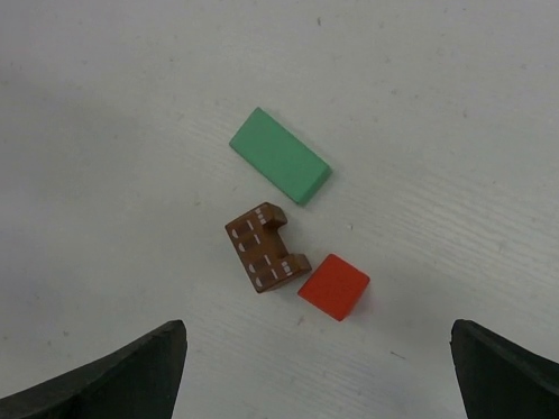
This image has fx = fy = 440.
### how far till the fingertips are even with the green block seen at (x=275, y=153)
About 5.3 inches, forward only.

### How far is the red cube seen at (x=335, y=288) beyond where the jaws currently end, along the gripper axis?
About 2.8 inches, forward only.

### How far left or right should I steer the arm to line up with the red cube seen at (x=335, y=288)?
For the red cube seen at (x=335, y=288): 0.3 inches right.

